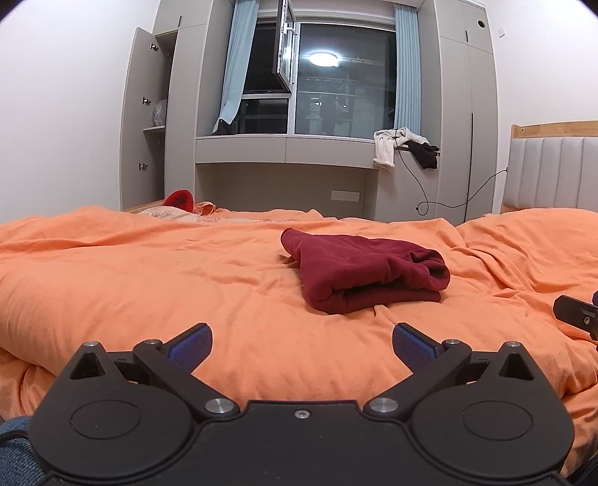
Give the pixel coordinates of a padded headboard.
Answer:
(552, 172)

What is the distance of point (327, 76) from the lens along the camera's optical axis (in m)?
2.419

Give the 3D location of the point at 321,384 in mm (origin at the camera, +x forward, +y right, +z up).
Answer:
(208, 13, -99)

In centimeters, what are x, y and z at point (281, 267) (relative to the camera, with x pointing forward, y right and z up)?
(49.3, -4.3, -1.4)

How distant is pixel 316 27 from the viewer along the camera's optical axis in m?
2.175

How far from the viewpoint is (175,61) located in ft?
5.422

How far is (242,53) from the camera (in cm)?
197.6

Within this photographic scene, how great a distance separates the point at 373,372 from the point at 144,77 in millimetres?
2584

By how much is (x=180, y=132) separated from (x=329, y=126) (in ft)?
4.755

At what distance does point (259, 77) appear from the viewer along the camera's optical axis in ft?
7.549

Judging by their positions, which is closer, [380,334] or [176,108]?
[380,334]

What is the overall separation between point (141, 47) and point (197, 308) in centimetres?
249.1

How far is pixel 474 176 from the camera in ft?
6.014

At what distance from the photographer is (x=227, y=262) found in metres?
0.509

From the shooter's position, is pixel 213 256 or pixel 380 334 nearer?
pixel 380 334

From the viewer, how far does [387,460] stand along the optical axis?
46 millimetres

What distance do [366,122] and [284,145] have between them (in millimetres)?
1198

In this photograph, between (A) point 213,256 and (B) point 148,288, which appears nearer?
(B) point 148,288
